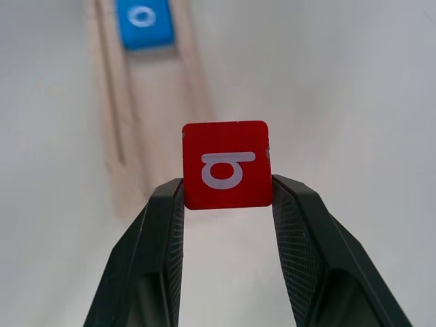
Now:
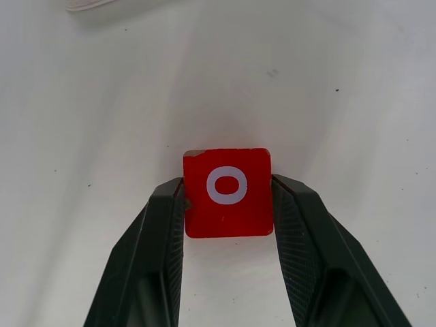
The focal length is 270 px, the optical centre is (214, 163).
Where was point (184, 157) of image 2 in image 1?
moved
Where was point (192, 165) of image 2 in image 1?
moved
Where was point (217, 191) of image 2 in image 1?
moved
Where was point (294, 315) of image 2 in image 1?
on the gripper
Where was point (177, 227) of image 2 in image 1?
on the gripper
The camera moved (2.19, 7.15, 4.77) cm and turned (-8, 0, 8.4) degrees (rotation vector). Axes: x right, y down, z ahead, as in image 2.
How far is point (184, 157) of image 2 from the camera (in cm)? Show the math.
Same point in image 1: it moved, so can't triangulate
Depth ≈ 9.8 cm
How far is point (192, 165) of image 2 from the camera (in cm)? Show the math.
Same point in image 1: it moved, so can't triangulate
Depth ≈ 9.5 cm
